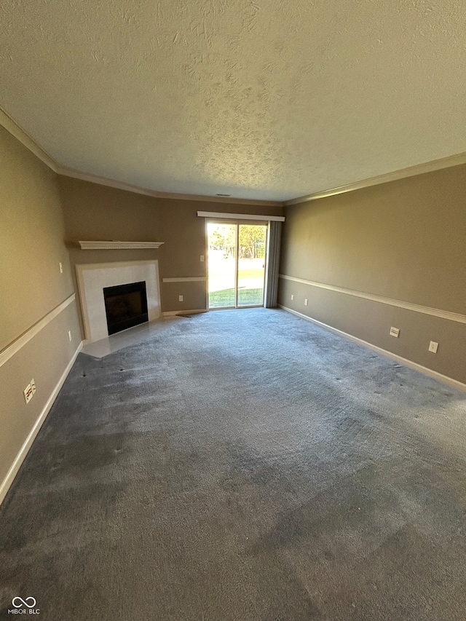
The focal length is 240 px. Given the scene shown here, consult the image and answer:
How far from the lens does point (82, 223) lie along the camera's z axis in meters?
3.49

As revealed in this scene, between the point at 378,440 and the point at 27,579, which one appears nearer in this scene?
the point at 27,579

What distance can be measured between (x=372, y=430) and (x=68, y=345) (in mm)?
3412

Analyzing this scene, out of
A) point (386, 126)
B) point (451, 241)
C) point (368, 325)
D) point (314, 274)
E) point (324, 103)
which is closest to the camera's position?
point (324, 103)

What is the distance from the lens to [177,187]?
13.8 feet

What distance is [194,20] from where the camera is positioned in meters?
1.01

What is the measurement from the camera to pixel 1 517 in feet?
4.50

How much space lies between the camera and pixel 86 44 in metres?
1.14

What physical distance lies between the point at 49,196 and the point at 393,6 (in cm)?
324

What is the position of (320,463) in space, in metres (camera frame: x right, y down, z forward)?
(0.63, 1.10, 1.76)

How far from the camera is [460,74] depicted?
1.30 meters

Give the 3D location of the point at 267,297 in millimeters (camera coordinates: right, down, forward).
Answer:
(846, -321, 5957)

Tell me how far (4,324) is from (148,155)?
212cm

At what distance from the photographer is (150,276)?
477 centimetres

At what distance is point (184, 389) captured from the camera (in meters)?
2.62

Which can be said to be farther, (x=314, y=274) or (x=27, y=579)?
(x=314, y=274)

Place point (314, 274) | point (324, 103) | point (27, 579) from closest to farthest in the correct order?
1. point (27, 579)
2. point (324, 103)
3. point (314, 274)

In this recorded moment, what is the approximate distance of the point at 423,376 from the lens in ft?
9.73

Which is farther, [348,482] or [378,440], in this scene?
[378,440]

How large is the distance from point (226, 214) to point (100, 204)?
7.87 ft

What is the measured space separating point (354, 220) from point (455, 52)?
280cm

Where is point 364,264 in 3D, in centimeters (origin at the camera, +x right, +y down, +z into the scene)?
(202, -70, 373)

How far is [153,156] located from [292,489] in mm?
3279
